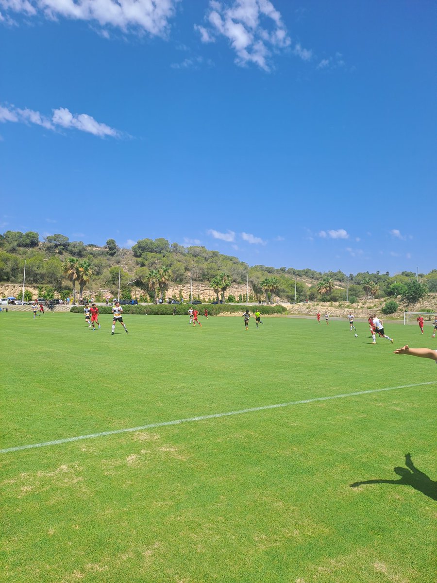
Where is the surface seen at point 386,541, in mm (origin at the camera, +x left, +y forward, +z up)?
(-1548, 3803, -2303)

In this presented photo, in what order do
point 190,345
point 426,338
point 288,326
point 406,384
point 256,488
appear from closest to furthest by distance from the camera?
point 256,488, point 406,384, point 190,345, point 426,338, point 288,326

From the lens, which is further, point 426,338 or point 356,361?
point 426,338

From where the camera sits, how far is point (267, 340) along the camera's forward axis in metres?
24.1

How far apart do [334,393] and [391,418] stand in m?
2.07

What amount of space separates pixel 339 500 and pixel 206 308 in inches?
2578

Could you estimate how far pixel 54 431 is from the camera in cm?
663

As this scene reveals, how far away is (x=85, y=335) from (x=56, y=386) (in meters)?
14.9

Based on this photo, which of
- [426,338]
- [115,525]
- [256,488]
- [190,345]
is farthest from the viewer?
[426,338]

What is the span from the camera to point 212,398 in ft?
29.7

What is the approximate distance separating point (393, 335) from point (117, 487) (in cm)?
3188

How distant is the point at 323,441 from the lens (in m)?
6.42

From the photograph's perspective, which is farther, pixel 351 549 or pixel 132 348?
pixel 132 348

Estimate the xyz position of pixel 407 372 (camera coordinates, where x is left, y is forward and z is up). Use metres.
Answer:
(-6.21, 13.61, -2.66)

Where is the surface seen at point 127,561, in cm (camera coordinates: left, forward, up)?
(75, 344, -225)

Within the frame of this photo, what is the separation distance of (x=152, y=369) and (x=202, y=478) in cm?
776

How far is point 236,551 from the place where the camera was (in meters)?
3.60

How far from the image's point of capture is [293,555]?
3566mm

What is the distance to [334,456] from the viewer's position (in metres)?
5.79

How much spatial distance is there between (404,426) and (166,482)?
4615 millimetres

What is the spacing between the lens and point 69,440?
20.4ft

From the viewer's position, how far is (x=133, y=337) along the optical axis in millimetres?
23719

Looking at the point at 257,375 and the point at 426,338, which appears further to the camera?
the point at 426,338
